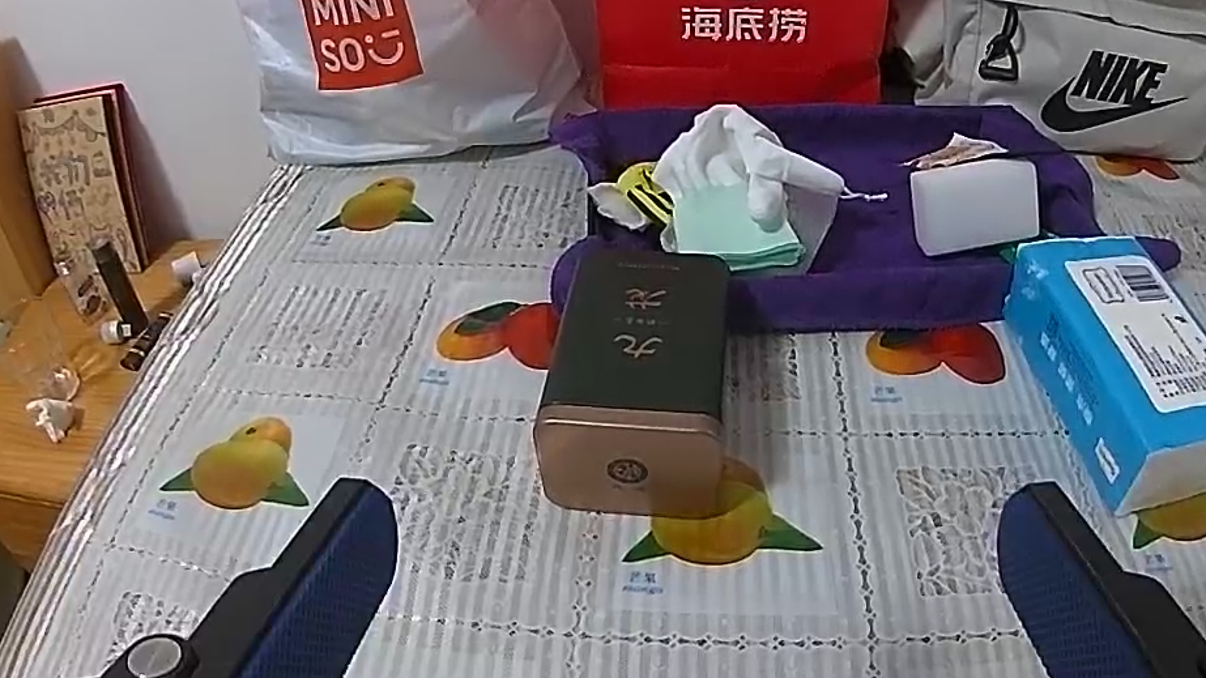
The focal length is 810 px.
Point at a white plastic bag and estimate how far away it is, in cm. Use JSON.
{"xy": [401, 30], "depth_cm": 50.0}
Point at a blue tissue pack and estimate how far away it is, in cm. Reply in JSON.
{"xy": [1157, 413], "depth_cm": 33.2}
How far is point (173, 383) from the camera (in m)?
0.40
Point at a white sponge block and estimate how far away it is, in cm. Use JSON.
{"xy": [968, 207], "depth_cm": 48.5}
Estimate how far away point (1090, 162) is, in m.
0.63
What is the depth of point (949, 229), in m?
0.49
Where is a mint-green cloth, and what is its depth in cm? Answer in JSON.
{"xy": [714, 218], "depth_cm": 46.2}
